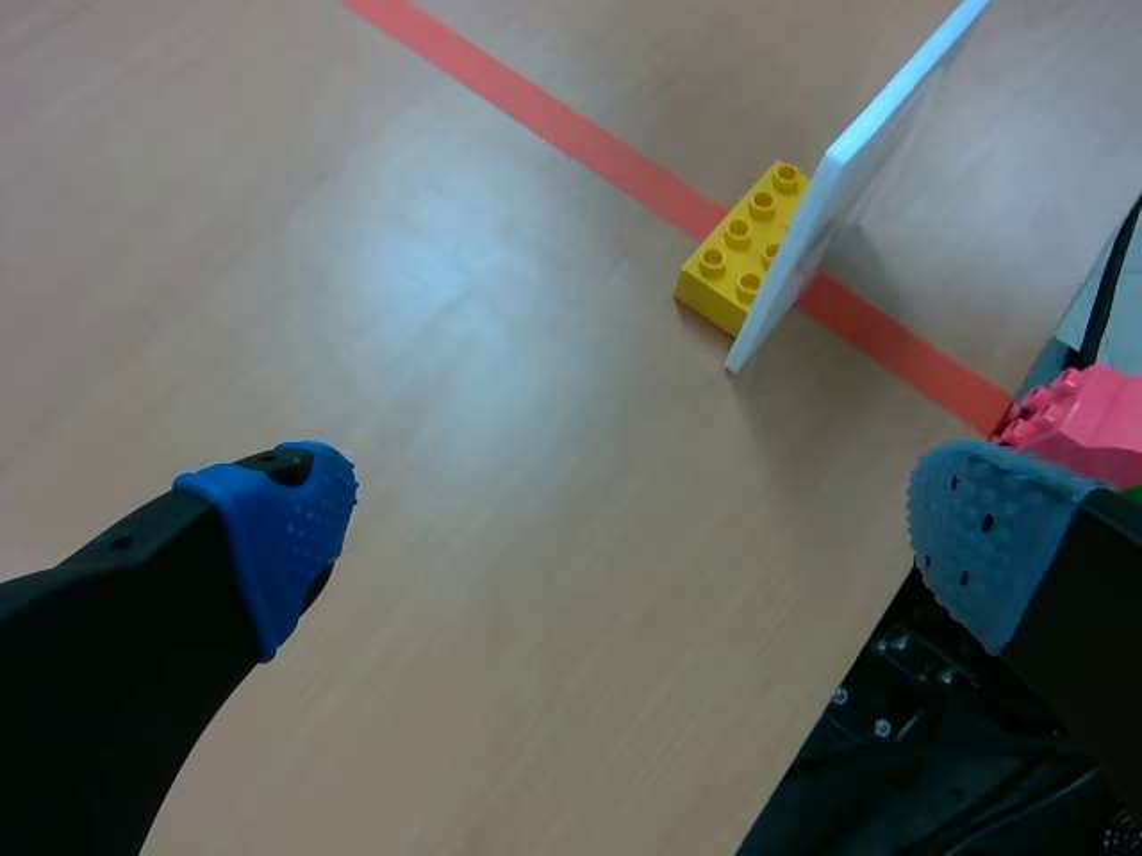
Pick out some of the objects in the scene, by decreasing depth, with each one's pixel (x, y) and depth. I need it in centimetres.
1. yellow toy brick: [721, 279]; 25.0 cm
2. pink toy brick: [1089, 421]; 22.0 cm
3. white flat panel: [850, 168]; 16.9 cm

